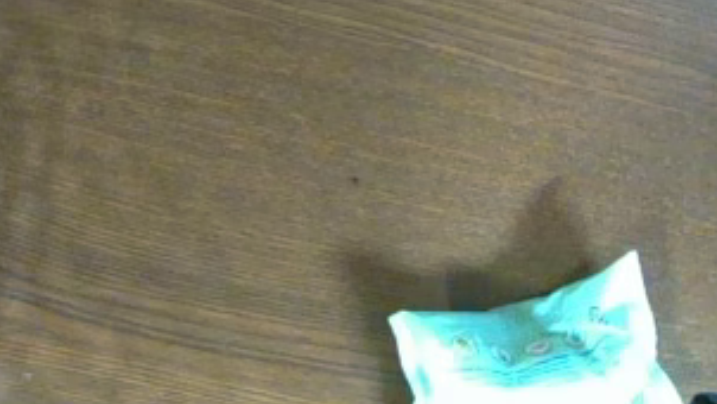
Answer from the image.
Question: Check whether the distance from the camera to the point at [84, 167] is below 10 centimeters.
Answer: No

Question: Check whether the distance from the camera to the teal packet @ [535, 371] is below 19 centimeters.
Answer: No

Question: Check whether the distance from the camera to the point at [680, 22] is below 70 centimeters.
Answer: Yes

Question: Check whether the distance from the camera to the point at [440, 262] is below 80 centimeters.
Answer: Yes

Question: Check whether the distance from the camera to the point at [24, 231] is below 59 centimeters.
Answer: Yes

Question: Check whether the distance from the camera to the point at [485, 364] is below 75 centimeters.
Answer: Yes

